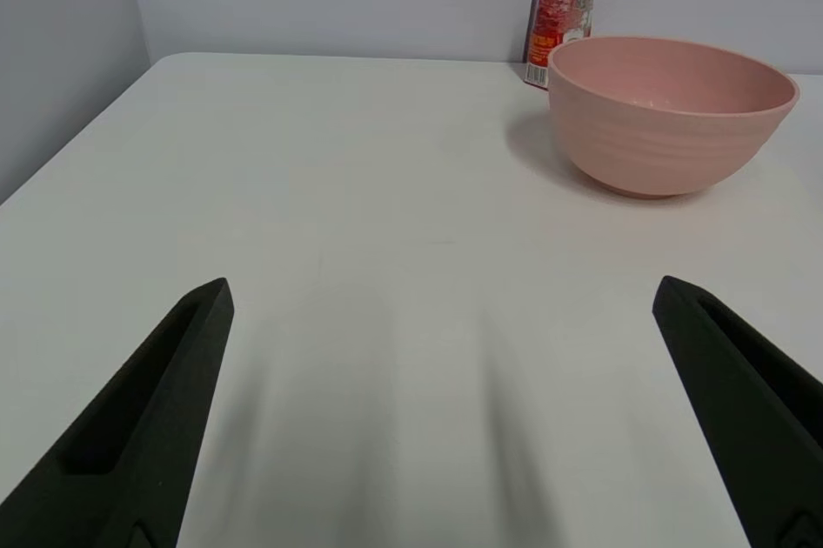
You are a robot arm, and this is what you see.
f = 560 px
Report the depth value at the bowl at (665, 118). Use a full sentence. The depth of the bowl at (665, 118) is 30.3 cm.
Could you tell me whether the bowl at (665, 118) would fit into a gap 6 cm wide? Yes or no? No
